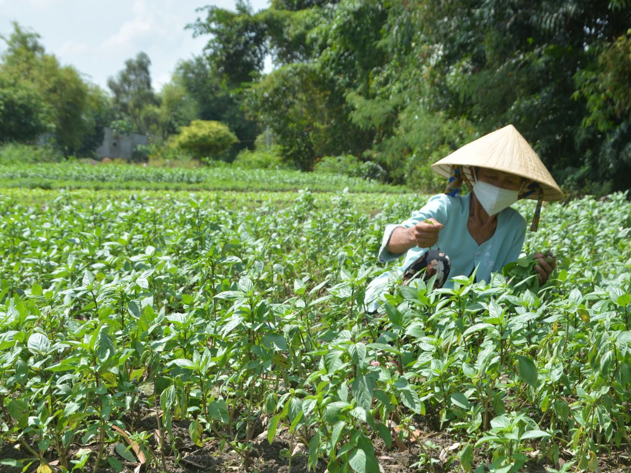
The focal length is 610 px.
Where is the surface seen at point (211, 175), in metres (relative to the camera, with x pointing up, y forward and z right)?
(2.23, 22.41, -3.78)

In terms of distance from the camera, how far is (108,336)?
1.83 m

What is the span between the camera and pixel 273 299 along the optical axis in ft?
11.4

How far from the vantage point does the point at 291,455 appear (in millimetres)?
1840

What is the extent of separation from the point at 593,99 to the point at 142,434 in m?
9.24

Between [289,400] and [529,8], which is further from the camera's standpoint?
[529,8]

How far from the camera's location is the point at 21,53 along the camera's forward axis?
1732 inches

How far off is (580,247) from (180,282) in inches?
99.9

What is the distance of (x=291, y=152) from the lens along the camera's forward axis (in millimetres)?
28968

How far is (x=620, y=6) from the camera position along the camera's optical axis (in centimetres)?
856

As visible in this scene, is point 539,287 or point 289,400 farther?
point 539,287

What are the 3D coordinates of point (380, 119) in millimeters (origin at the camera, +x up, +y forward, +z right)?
(3967, 20468, 2185)

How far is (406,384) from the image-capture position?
1.63m

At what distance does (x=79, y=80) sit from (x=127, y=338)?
47.4 m

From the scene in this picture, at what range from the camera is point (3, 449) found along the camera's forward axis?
2.11 meters

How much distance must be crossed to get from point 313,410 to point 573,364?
939 millimetres

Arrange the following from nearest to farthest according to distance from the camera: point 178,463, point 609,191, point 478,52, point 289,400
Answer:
1. point 289,400
2. point 178,463
3. point 609,191
4. point 478,52

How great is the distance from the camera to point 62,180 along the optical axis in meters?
16.8

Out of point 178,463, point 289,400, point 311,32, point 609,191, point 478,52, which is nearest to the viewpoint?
point 289,400

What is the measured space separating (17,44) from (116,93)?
33968 millimetres

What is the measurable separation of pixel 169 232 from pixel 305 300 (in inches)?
62.3

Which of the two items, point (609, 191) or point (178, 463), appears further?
point (609, 191)

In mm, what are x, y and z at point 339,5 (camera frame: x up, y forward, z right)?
(8442, 22120, 877)
